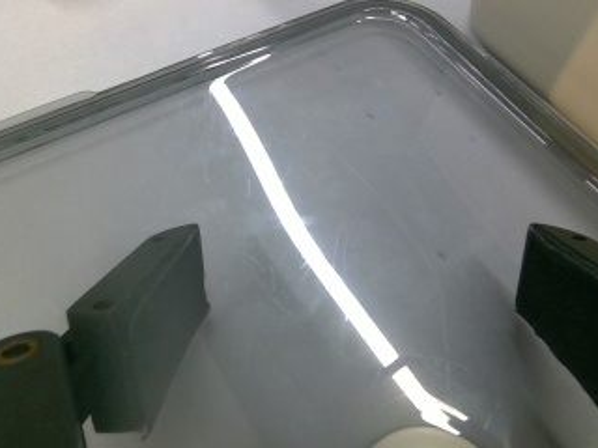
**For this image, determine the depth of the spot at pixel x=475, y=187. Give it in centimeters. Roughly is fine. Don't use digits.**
twelve centimetres

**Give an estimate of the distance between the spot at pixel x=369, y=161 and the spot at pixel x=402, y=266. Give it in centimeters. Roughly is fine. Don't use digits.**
four centimetres

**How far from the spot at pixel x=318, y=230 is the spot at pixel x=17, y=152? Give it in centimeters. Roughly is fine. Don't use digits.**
ten centimetres

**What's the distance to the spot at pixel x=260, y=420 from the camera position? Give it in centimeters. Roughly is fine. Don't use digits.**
nine centimetres

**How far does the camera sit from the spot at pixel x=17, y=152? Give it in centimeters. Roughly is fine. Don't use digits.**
thirteen centimetres

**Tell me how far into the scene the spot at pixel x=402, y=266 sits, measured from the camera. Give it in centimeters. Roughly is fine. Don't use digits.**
eleven centimetres

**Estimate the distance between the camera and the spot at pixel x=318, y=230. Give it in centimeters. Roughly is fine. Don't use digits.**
twelve centimetres

